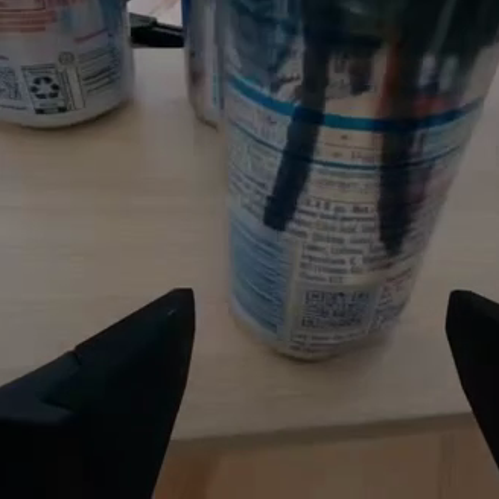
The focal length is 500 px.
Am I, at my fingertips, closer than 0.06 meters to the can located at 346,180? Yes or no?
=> Yes.
